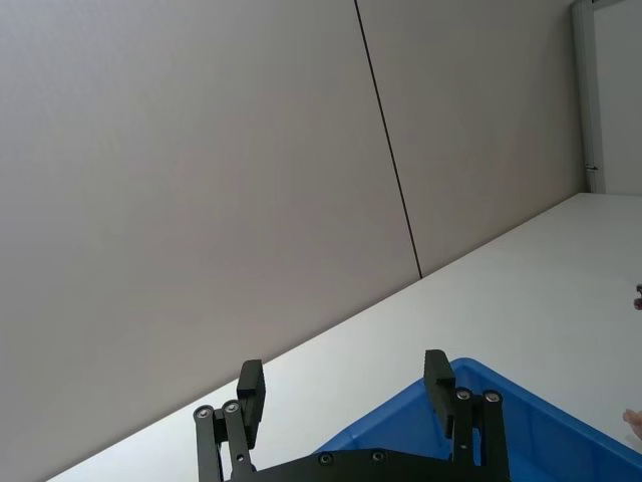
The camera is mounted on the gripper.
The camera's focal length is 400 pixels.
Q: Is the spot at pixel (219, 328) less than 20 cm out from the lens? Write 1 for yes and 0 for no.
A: 0
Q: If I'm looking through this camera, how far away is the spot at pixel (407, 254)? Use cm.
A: 64.2 cm
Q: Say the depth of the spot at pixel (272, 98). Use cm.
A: 50.6 cm
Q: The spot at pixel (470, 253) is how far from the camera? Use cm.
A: 69.4 cm
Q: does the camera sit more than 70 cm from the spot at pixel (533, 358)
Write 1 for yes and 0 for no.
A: 0
